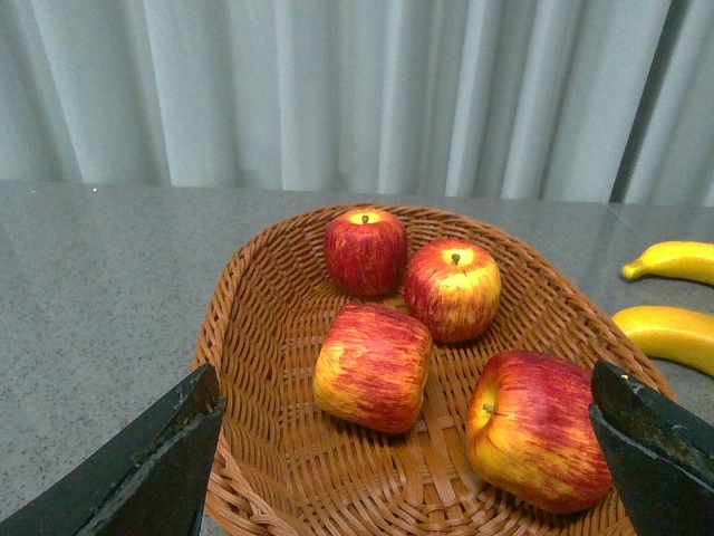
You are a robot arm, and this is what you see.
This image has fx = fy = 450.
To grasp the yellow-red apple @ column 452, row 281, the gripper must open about 6.6 centimetres.
